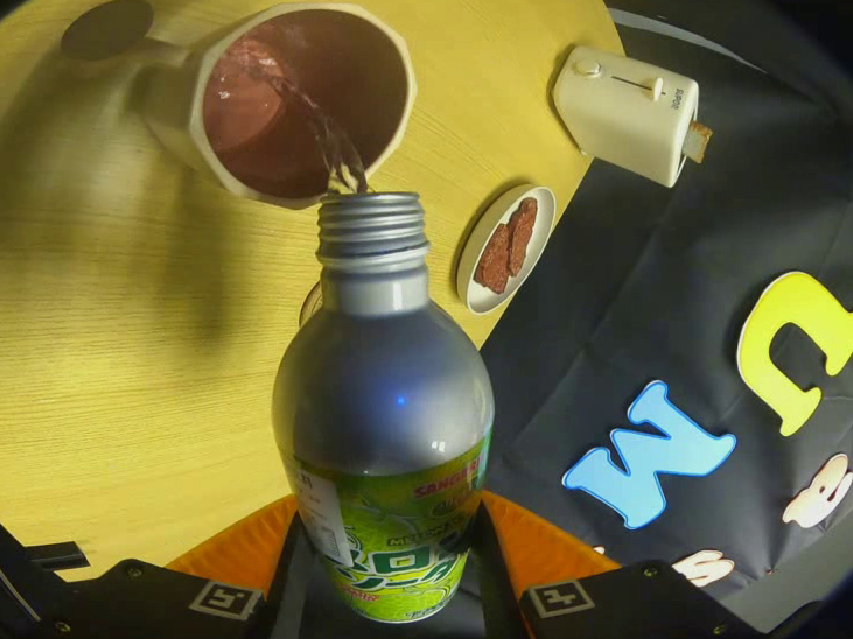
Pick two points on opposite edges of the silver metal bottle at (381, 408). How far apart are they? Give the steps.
Real size ≈ 5.8 cm
Edge pixels: (273, 408), (493, 408)
Size in the image = 493 - 273 = 220 px
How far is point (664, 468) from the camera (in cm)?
60.8
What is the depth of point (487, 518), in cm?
11.9
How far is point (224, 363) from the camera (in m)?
0.292
